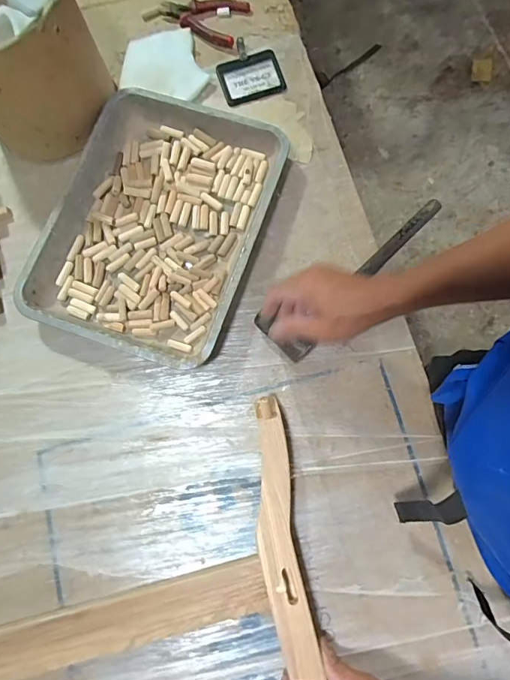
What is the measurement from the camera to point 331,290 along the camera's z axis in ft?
1.499

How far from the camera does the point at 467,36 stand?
1606mm

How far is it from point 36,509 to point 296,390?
0.379 meters

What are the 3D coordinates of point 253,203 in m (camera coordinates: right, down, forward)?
(-0.003, -0.207, 0.637)

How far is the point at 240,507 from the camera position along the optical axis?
0.550m

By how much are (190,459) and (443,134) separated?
5.003 feet

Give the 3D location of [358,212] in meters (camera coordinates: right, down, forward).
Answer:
(0.159, -0.194, 0.644)

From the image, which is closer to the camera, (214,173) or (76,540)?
(76,540)

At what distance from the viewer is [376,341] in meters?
0.600

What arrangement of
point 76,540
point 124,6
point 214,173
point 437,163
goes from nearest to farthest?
point 76,540 < point 214,173 < point 124,6 < point 437,163

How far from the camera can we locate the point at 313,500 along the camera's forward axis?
0.552 m

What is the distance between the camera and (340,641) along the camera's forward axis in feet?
1.680

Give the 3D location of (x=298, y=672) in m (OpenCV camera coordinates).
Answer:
(0.049, 0.373, 0.473)

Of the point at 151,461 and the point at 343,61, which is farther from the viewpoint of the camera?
the point at 343,61

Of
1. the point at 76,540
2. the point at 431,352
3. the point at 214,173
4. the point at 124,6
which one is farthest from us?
the point at 431,352

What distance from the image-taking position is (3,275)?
2.093ft

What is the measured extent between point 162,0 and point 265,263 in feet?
1.713

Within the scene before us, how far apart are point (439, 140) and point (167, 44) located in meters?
1.167

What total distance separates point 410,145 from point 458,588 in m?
1.457

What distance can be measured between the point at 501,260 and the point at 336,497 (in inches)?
13.63

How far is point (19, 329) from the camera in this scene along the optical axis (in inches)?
23.98

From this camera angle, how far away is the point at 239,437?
573mm

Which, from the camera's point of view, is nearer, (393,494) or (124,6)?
(393,494)
